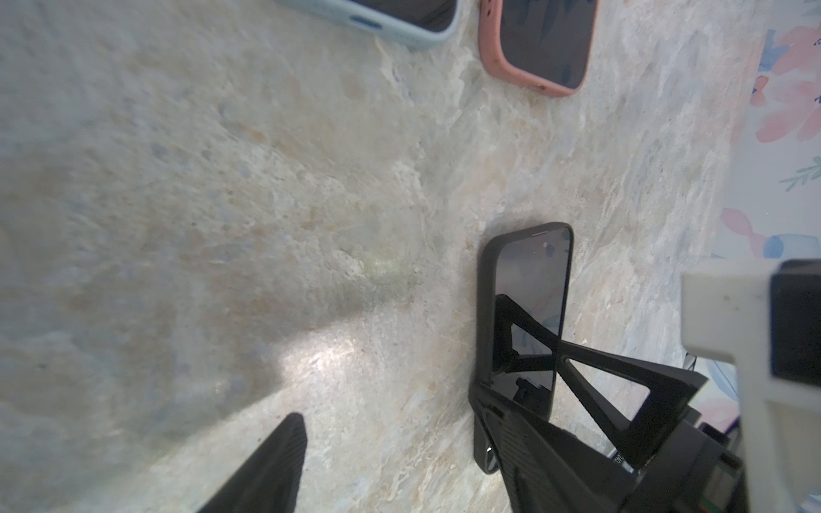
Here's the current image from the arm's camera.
camera range to the pink cased phone @ (540, 39) - 13.2cm
the light blue cased phone @ (377, 19) fingertip range - 12.3cm
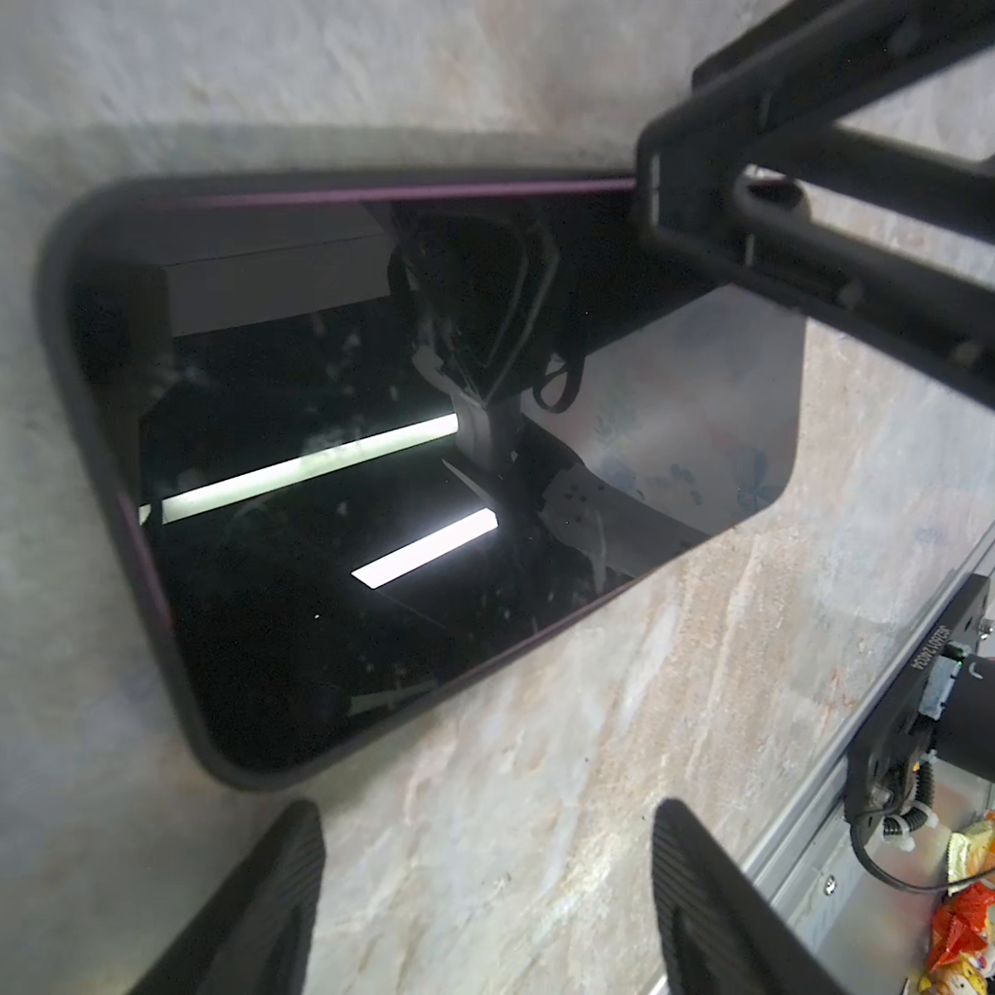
camera range to the glossy black flat phone @ (393, 532) - 9.2cm
